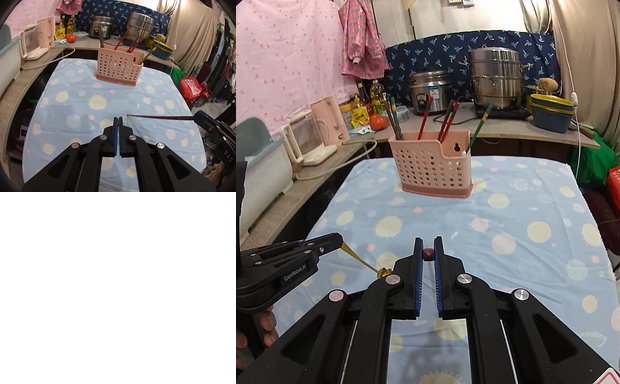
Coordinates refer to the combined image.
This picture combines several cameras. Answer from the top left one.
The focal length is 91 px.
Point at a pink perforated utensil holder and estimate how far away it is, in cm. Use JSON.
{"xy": [118, 69], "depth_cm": 35.6}
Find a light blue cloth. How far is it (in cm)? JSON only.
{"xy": [103, 103], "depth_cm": 31.3}
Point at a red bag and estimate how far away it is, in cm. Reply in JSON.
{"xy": [191, 87], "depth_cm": 85.3}
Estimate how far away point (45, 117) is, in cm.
22.1
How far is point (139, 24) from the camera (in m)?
0.63
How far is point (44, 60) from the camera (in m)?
0.34
